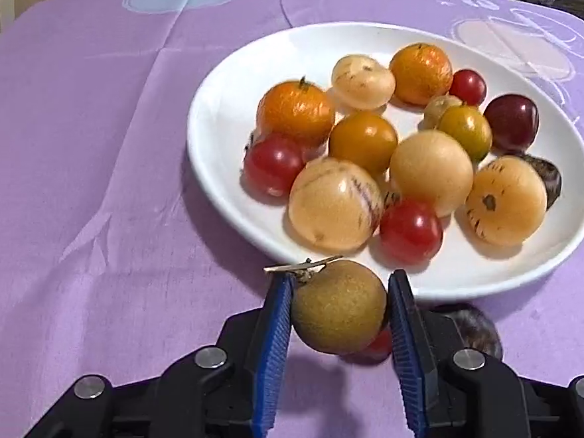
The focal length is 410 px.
The white oval plate near (466, 269), compared to the cherry tomato near (274, 161), appears on the right side in the image.
Moving the white oval plate near (466, 269) over to the brown fruit near (337, 311) requires a horizontal shift in the frame to the left.
With the cherry tomato near (274, 161) as reference, camera depth of the brown fruit near (337, 311): closer.
the depth move for the brown fruit near (337, 311) to reach the white oval plate near (466, 269), relative to the camera, is farther
In this shot, the vertical image direction of the white oval plate near (466, 269) with respect to the cherry tomato near (274, 161) is down.
Looking at the image, the cherry tomato near (274, 161) is positioned relative to the brown fruit near (337, 311) in this vertical direction: up.
